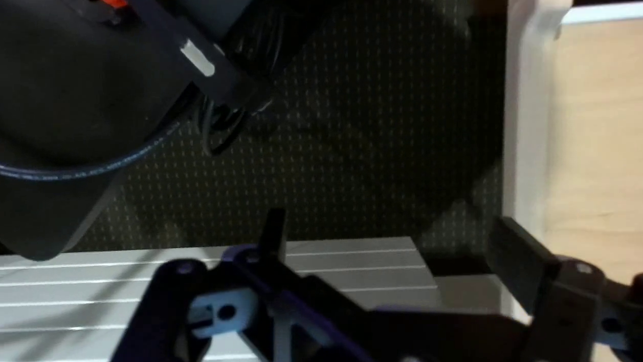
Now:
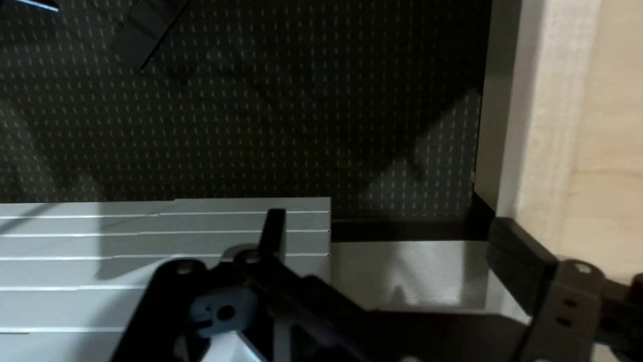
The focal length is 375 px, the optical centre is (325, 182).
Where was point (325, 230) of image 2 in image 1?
[421, 266]
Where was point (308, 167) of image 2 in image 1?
[374, 211]
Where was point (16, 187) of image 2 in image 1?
[105, 235]
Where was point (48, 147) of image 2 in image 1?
[139, 199]
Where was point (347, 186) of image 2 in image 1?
[410, 227]
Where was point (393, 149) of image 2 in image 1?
[452, 192]
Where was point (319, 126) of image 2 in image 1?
[385, 174]
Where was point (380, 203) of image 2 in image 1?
[442, 240]
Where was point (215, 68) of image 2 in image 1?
[293, 126]
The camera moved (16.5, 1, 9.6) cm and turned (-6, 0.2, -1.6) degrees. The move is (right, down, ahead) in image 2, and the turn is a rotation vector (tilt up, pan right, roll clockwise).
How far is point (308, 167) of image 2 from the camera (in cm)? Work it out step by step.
Match in image 1: (374, 211)
Lens distortion: small
With the camera's turn undone = (374, 211) rotated by (6, -0.2, 1.6) degrees = (372, 173)
Parallax in x = 372 - 308 = 64 px
Pixels from centre = 372 - 325 = 47 px
Depth = (focal length * move right - pixels from centre * move ahead) / parallax = (375 * 16.5 - 47 * 9.6) / 64 = (6187.5 - 451.2) / 64 = 5736.3 / 64 = 89.6 cm
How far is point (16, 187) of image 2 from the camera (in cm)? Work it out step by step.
Match in image 1: (105, 235)
Lens distortion: small
With the camera's turn undone = (105, 235) rotated by (6, -0.2, 1.6) degrees = (104, 189)
Parallax in x = 104 - 16 = 88 px
Pixels from centre = 104 - 325 = -221 px
Depth = (focal length * move right - pixels from centre * move ahead) / parallax = (375 * 16.5 - (-221) * 9.6) / 88 = (6187.5 - (-2121.6)) / 88 = 8309.1 / 88 = 94.4 cm
